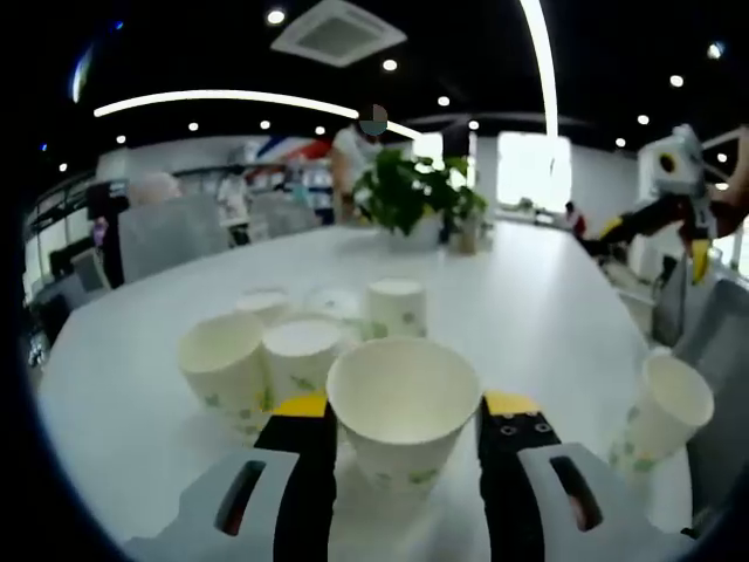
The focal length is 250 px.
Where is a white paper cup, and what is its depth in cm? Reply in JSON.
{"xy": [396, 301], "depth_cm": 20.3}
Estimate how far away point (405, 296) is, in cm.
20.5
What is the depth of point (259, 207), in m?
2.165
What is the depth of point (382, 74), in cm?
273.0
